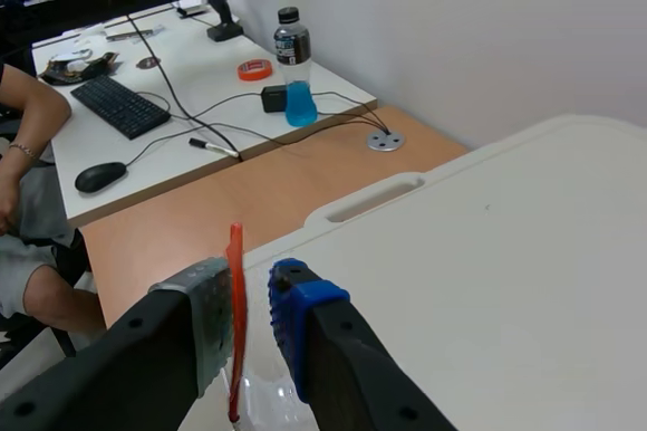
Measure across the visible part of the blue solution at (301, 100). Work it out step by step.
Physical span: about 9.1 cm
Edges: (301, 80), (301, 126)
Span in pixels = 126 - 80 = 46 px
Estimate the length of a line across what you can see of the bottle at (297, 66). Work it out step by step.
Physical span: about 6.0 cm
Edges: (280, 68), (310, 65)
Span in pixels = sqrt((310 - 280)^2 + (68 - 65)^2) = 30 px
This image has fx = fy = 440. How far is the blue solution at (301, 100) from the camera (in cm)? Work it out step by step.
Depth = focal length * physical span / span in pixels = 440 * 9.1 / 46 = 87.0 cm
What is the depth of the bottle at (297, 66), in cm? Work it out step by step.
Depth = focal length * physical span / span in pixels = 440 * 6.0 / 30 = 88.0 cm
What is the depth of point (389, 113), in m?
0.940
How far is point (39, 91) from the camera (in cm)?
107.1
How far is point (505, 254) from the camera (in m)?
0.346
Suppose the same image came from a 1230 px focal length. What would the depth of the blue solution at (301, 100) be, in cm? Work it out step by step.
Depth = focal length * physical span / span in pixels = 1230 * 9.1 / 46 = 243.3 cm
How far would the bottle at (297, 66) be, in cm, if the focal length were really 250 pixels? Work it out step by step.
Depth = focal length * physical span / span in pixels = 250 * 6.0 / 30 = 50.0 cm
